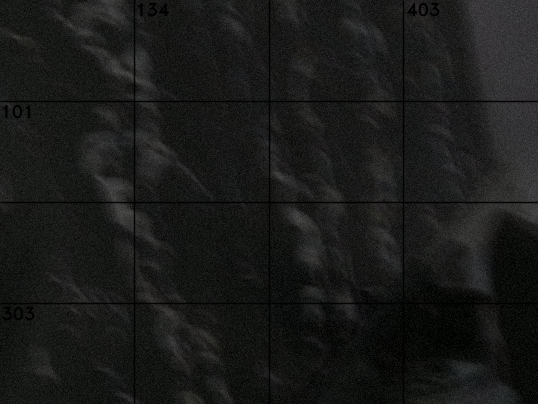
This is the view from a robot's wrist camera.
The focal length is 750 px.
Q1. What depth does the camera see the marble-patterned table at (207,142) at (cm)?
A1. around 43.0 cm

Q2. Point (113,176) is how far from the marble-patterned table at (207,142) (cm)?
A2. around 7.5 cm

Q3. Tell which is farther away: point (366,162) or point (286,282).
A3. point (366,162)

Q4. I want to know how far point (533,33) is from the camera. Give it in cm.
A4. around 79.1 cm

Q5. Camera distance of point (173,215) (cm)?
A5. around 40.7 cm

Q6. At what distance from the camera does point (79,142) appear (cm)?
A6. around 35.4 cm

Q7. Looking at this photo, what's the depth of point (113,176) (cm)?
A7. around 37.2 cm

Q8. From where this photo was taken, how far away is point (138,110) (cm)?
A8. around 38.5 cm

